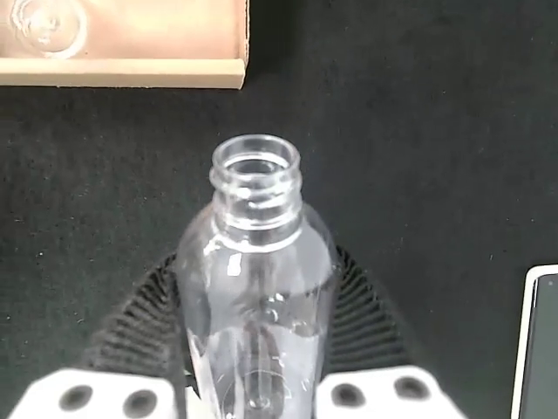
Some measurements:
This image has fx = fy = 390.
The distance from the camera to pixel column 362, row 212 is 25.2 cm.
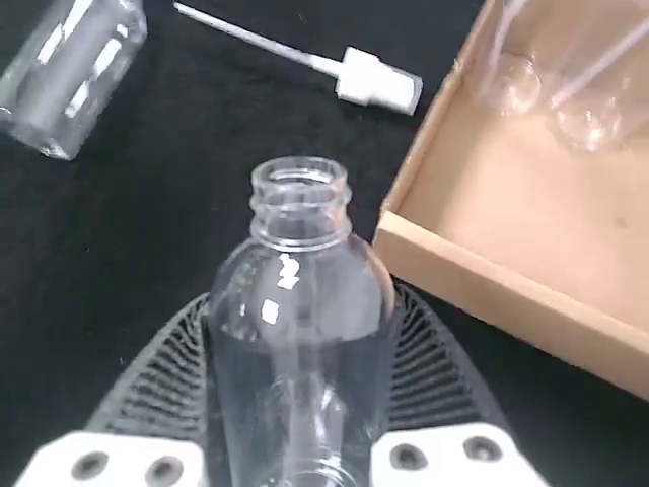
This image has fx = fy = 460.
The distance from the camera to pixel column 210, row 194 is 23.4 cm.
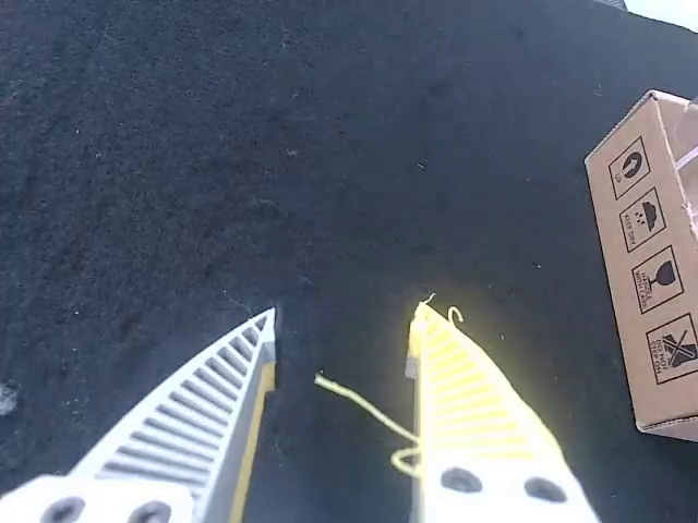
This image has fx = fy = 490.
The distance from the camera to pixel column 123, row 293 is 19.0 cm.
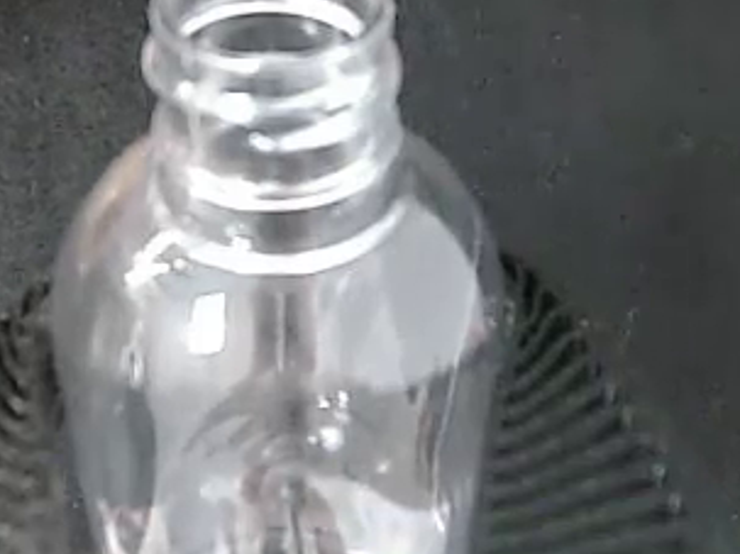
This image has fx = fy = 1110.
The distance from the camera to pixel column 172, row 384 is 11.3 cm.
